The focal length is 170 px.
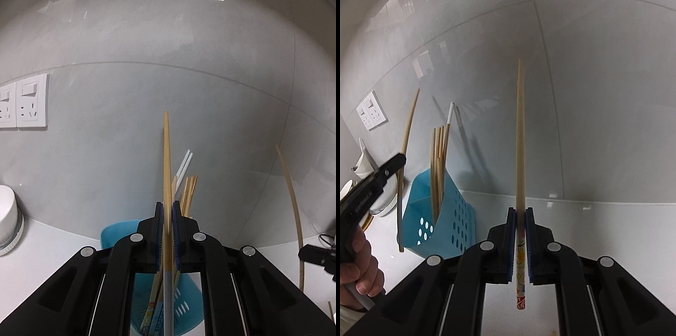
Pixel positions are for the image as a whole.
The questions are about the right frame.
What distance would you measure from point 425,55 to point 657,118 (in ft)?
1.101

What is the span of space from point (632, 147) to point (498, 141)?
20.7 cm

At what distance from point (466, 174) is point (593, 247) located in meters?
0.290

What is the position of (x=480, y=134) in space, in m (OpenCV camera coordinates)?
(-0.046, -0.055, 0.271)

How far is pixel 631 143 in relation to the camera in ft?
0.610

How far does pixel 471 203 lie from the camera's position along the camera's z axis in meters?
0.383

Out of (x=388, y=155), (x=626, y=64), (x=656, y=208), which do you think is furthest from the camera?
(x=388, y=155)

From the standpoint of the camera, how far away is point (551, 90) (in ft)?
0.603

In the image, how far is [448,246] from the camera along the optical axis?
0.214 metres

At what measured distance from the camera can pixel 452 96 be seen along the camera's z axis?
0.770 ft

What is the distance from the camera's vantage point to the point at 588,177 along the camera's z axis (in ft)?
0.843

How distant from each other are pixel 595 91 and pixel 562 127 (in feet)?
0.225

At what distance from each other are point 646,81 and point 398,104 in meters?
0.415

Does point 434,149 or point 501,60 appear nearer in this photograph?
point 501,60

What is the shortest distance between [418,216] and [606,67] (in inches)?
13.94

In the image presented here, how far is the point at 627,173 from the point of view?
8.72 inches

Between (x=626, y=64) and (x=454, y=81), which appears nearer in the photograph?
(x=626, y=64)

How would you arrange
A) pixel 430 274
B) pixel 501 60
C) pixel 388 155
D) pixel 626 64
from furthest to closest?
pixel 388 155 → pixel 501 60 → pixel 626 64 → pixel 430 274

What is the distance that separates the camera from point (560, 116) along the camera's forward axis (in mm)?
204

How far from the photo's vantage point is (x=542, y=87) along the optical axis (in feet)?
0.608

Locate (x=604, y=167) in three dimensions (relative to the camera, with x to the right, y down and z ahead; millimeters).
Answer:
(147, -2, 231)

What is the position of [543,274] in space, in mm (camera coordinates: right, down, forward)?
(15, 47, 63)
